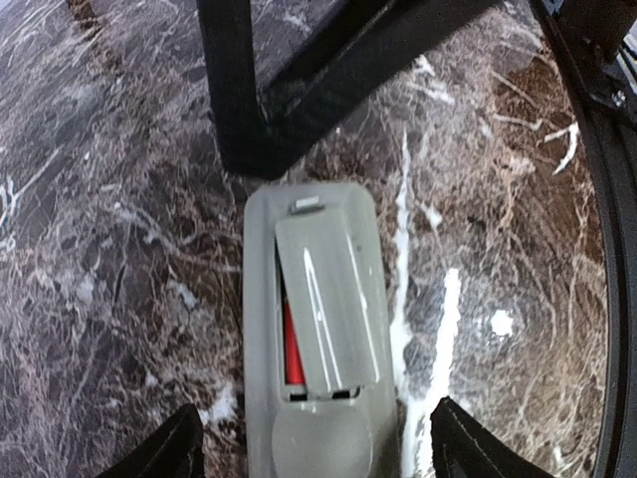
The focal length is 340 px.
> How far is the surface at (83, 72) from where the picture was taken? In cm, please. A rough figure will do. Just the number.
19
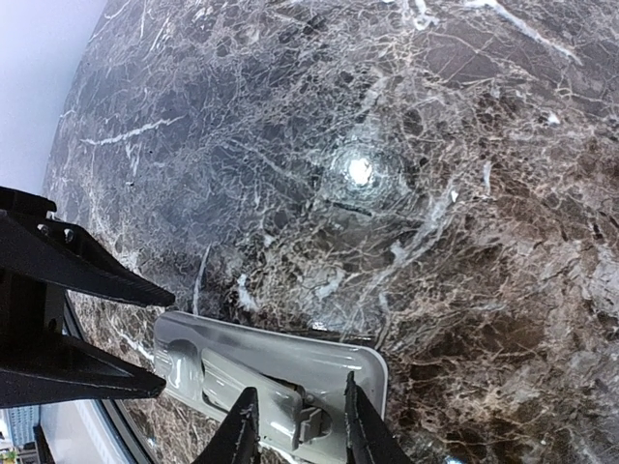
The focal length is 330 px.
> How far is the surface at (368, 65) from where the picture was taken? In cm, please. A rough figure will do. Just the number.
13
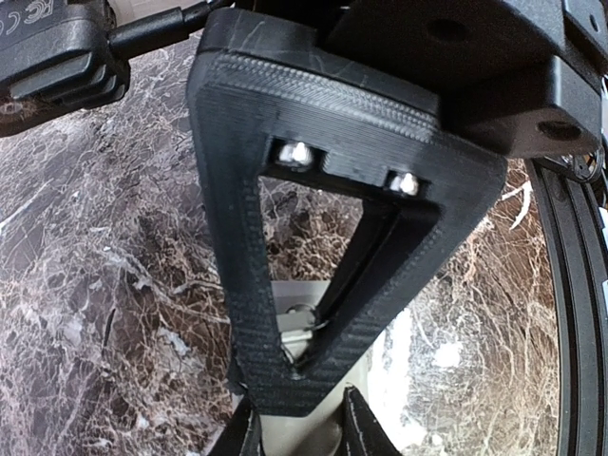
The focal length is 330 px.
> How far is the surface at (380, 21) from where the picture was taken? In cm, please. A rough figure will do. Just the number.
4
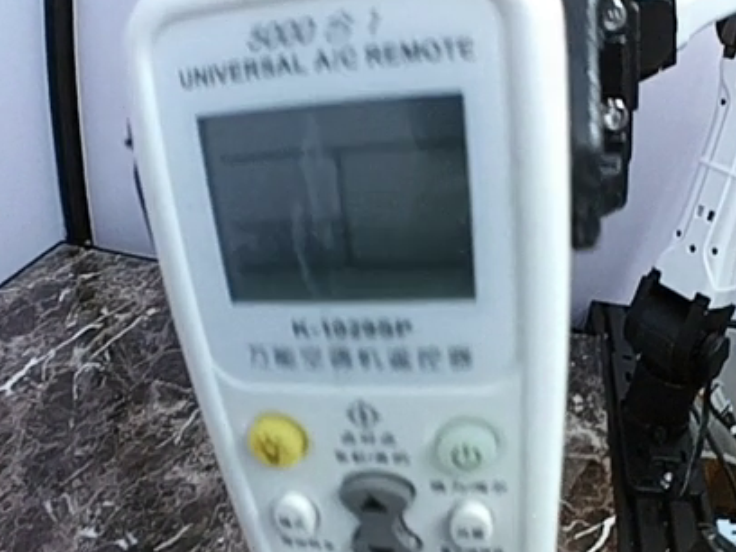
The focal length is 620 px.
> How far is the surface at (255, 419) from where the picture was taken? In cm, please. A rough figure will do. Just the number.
8
